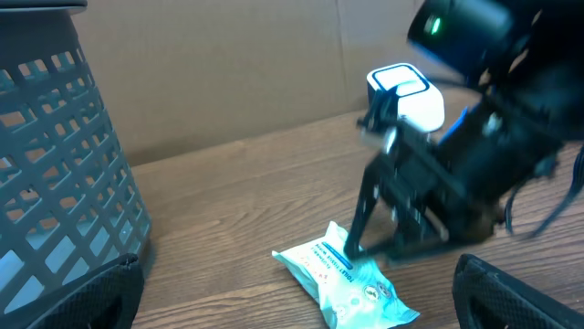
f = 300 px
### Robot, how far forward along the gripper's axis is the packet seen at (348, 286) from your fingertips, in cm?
About 10.1 centimeters

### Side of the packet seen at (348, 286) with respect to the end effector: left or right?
Right

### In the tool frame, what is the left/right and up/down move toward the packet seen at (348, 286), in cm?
4.5 centimeters right and 12.0 centimeters down

